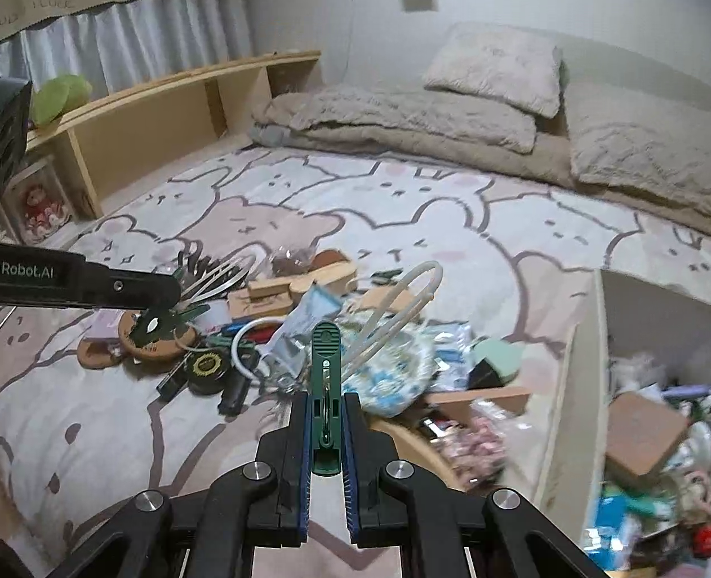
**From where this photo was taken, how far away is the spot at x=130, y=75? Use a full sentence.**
In this image, the depth of the spot at x=130, y=75 is roughly 33 inches.

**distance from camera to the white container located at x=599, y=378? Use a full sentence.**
From the look of it, the white container located at x=599, y=378 is 6 inches from the camera.

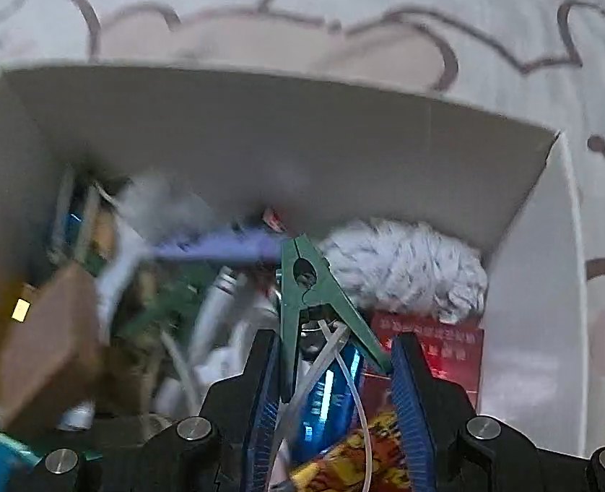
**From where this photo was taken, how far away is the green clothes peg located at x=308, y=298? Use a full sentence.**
In this image, the depth of the green clothes peg located at x=308, y=298 is roughly 5 inches.

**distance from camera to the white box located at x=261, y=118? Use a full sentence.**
From the look of it, the white box located at x=261, y=118 is 7 inches from the camera.

